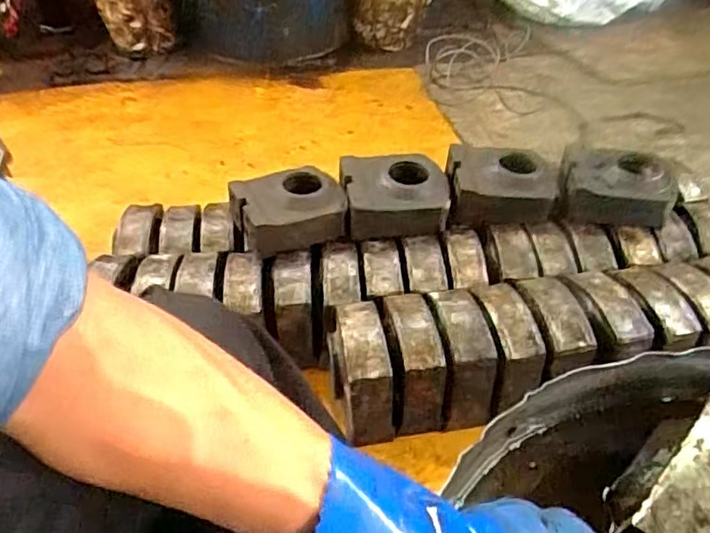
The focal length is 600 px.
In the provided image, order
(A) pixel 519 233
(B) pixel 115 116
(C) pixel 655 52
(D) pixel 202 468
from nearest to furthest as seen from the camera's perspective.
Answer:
(D) pixel 202 468 → (A) pixel 519 233 → (B) pixel 115 116 → (C) pixel 655 52

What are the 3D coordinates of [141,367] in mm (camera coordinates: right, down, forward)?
(-103, 49, 291)

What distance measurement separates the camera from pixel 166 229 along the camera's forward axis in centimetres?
113.3

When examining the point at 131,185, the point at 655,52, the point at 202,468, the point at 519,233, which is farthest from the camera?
the point at 655,52

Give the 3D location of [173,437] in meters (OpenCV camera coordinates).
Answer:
(-0.087, 0.082, 0.289)

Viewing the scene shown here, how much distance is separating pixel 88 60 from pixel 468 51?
1480 millimetres

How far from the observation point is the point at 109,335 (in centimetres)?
28.9

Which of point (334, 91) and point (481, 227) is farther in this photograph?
point (334, 91)

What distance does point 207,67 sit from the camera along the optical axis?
6.843 feet

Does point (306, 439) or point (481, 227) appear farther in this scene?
point (481, 227)

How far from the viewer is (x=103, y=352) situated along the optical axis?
285mm

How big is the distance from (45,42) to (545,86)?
6.490 ft

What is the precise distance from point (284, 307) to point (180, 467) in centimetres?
69.6

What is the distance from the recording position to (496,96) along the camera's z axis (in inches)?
75.02

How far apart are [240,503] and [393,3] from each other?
2.174 meters

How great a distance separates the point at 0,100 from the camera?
6.597 ft

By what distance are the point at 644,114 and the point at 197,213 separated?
1.489 meters

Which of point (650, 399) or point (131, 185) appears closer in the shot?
point (650, 399)

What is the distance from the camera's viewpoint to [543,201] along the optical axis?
3.537 ft

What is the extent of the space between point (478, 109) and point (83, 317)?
5.838 ft

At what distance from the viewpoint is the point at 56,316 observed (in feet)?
0.897

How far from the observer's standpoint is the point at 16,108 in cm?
201.2

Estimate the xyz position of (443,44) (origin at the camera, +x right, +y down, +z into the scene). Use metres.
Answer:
(0.302, -0.755, 2.044)
